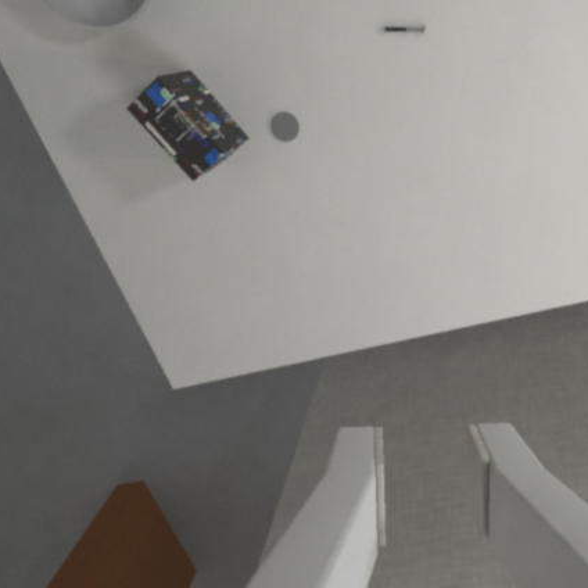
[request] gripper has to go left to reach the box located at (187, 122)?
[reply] Yes.
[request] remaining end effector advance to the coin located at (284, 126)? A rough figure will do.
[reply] 320mm.
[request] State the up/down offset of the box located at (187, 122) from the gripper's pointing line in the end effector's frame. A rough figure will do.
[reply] Up: 113mm.
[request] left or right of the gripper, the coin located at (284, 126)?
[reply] Left.
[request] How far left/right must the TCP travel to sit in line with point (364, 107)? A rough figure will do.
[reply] Left: 19mm.
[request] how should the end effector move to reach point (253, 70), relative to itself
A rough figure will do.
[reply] Left: 107mm / up: 158mm / forward: 314mm.
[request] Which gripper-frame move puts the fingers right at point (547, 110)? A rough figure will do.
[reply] Right: 123mm / up: 125mm / forward: 296mm.
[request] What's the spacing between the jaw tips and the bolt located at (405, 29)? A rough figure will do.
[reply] 342mm.
